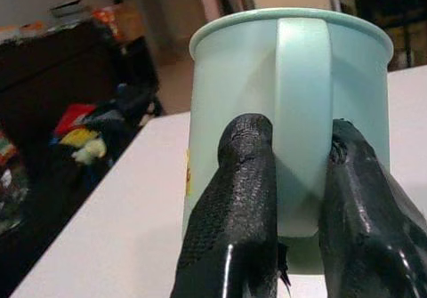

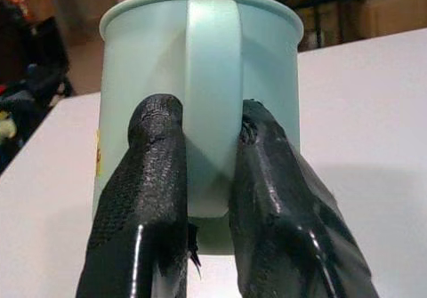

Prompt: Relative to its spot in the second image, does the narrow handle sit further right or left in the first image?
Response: Right

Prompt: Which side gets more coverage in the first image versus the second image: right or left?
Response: Left

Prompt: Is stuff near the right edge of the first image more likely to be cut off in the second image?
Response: No

